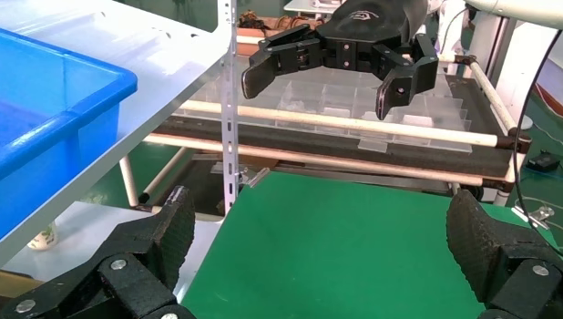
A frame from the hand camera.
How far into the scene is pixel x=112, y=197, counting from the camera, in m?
About 1.6m.
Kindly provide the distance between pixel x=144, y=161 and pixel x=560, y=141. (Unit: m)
About 2.3m.
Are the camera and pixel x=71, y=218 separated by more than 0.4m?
Yep.
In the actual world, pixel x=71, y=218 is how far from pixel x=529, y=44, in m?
About 1.5m.
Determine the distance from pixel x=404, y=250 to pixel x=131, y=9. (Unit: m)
About 0.6m.
